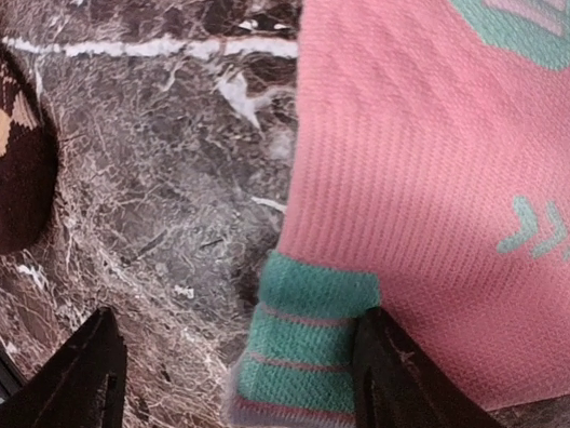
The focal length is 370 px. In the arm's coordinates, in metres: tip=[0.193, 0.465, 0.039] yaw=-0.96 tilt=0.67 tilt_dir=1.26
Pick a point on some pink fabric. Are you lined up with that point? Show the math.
Pink fabric: pixel (429, 125)
Spot straight below the gripper: (267, 312)
Offset right in the picture: about 0.038 m
Offset up in the picture: about 0.048 m
Picture right, in the arm's axes = (cos(yaw), sin(yaw)) = (cos(-0.96), sin(-0.96)) = (0.574, -0.819)
Picture up, in the arm's axes = (-sin(yaw), cos(yaw)) = (0.819, 0.574)
Move = offset right * picture right + offset up * picture up = 0.038 * (0.574, -0.819) + 0.048 * (0.819, 0.574) = (0.061, -0.004) m
Goal = tip + move = (0.193, 0.465) + (0.061, -0.004) = (0.254, 0.461) m
Length of the move = sqrt(0.061^2 + (-0.004)^2) = 0.061 m
Lined up (within 0.02 m)? 0.061 >= 0.02, so no
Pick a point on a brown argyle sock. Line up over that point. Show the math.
Brown argyle sock: pixel (2, 144)
Spot straight below the gripper: (267, 312)
Offset right in the picture: about -0.131 m
Offset up in the picture: about 0.052 m
Picture right, in the arm's axes = (cos(yaw), sin(yaw)) = (cos(-0.96), sin(-0.96)) = (0.574, -0.819)
Picture up, in the arm's axes = (-sin(yaw), cos(yaw)) = (0.819, 0.574)
Move = offset right * picture right + offset up * picture up = -0.131 * (0.574, -0.819) + 0.052 * (0.819, 0.574) = (-0.033, 0.137) m
Goal = tip + move = (0.193, 0.465) + (-0.033, 0.137) = (0.160, 0.602) m
Length of the move = sqrt((-0.033)^2 + 0.137^2) = 0.141 m
Lined up before the move (within 0.02 m)? 0.141 >= 0.02, so no
